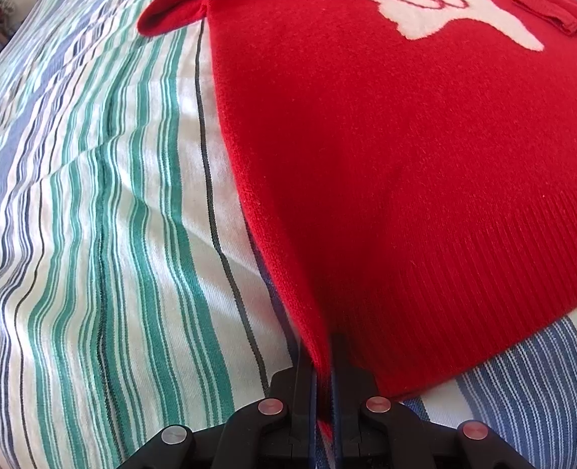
What depth does the camera see the red sweater at (423, 159) at? Answer in meters. Leave out the unit.
0.109

Work out how far the striped sheet at (95, 234) is from the camera's viewpoint. Answer in meters. Leave out the unit.
0.123

How much distance separates the camera from pixel (453, 374)? Answer in meters. Leave out the unit.
0.081

Which is farther away in this picture, pixel (192, 104) or pixel (317, 387)?
pixel (192, 104)

Is pixel (373, 217) less than 0.063 meters away from where the picture was taken? Write 1 for yes and 0 for no.
0

Estimate the camera's range to pixel (479, 212). Answer in meters. Leave out the unit.
0.097

